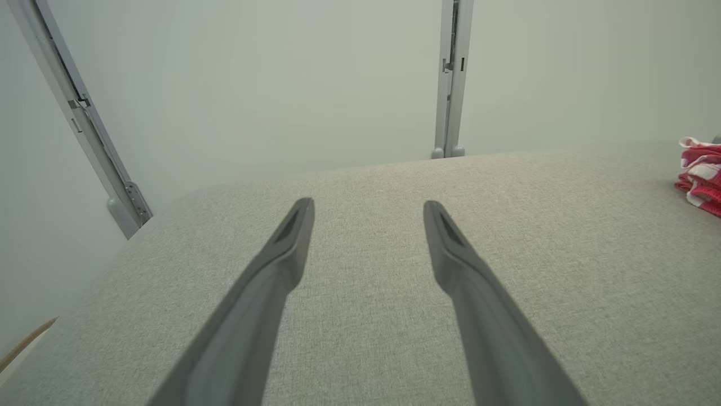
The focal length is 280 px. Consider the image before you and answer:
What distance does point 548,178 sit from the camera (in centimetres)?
40.7

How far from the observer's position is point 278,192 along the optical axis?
439 millimetres

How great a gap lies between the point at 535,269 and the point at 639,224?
0.528 feet

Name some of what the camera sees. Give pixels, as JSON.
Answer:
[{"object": "garment", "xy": [701, 175]}, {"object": "slanted metal strut", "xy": [79, 113]}]

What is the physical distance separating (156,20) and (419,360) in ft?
2.961

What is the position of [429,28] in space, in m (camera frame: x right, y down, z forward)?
(0.182, -0.437, 0.721)

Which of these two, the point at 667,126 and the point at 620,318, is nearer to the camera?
the point at 620,318

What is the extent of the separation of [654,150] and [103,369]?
840mm

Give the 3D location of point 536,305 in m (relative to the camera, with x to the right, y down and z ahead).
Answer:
(0.151, 0.097, 0.232)

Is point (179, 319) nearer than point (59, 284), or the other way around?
point (179, 319)

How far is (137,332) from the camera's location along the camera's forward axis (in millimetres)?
243

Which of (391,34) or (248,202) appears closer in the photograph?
(248,202)

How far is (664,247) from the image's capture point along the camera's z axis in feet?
0.892

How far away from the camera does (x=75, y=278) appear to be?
60.2 centimetres

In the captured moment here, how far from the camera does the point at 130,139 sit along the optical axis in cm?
79.2

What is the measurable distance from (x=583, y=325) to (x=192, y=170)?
3.203 ft

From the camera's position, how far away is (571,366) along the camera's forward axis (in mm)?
193

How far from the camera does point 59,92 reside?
62.0 centimetres
